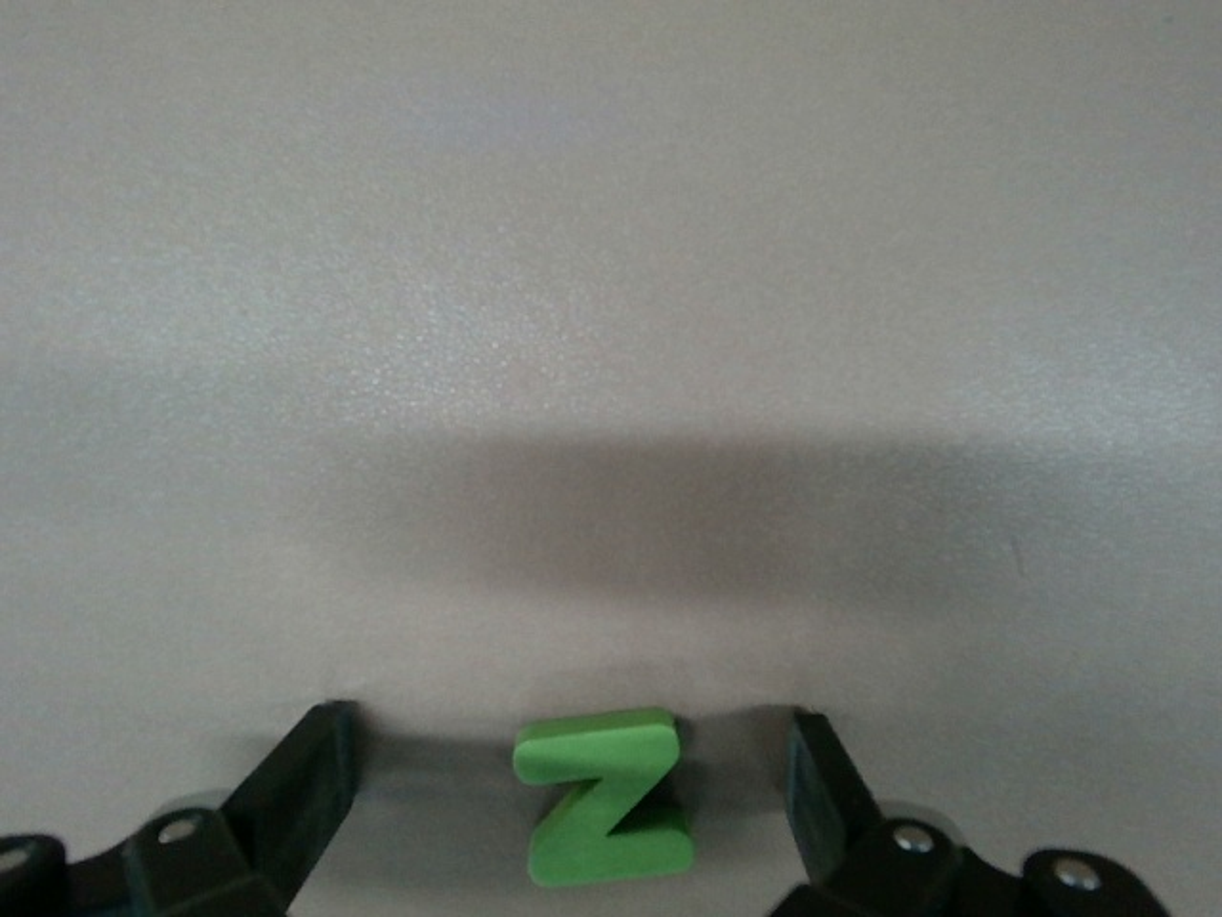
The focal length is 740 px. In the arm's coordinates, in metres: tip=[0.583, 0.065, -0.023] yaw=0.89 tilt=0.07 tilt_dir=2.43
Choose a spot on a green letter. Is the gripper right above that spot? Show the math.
Green letter: at (596, 839)
Going straight down, the gripper lands at: (570, 746)
Gap right in the picture ~ 0.006 m
Gap up in the picture ~ -0.009 m
Picture right, in the arm's axes = (cos(yaw), sin(yaw)) = (cos(0.89), sin(0.89)) = (0.629, 0.777)
Picture up, in the arm's axes = (-sin(yaw), cos(yaw)) = (-0.777, 0.629)
Move = gap right * picture right + gap up * picture up = 0.006 * (0.629, 0.777) + (-0.009) * (-0.777, 0.629) = (0.011, -0.001) m
Goal = tip + move = (0.583, 0.065) + (0.011, -0.001) = (0.594, 0.064) m
Distance to move = sqrt(0.011**2 + (-0.001)**2) = 0.011 m
Lined up (within 0.02 m)? 0.011 < 0.02, so yes
